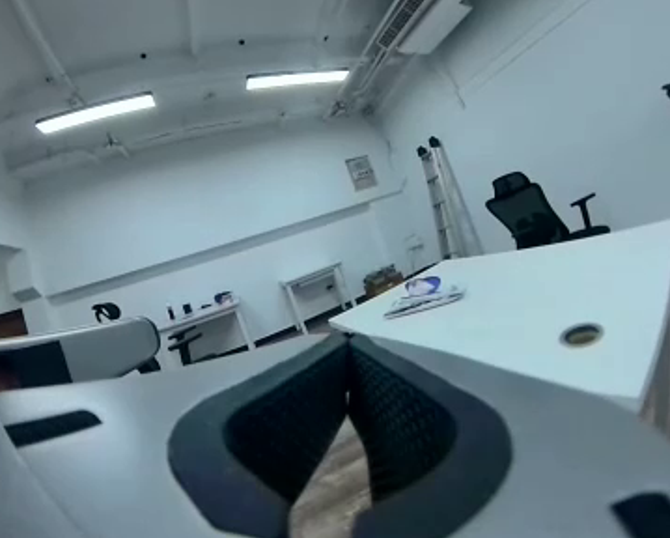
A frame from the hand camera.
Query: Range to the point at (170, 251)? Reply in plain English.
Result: From where the picture was taken, the point at (170, 251) is about 134 inches away.
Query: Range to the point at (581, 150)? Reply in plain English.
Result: From where the picture was taken, the point at (581, 150) is about 74 inches away.
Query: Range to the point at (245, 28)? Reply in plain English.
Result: From where the picture was taken, the point at (245, 28) is about 85 inches away.
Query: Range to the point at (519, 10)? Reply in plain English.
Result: From where the picture was taken, the point at (519, 10) is about 65 inches away.
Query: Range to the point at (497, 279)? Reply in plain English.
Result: From where the picture was taken, the point at (497, 279) is about 28 inches away.
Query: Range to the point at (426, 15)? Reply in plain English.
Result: From where the picture was taken, the point at (426, 15) is about 77 inches away.
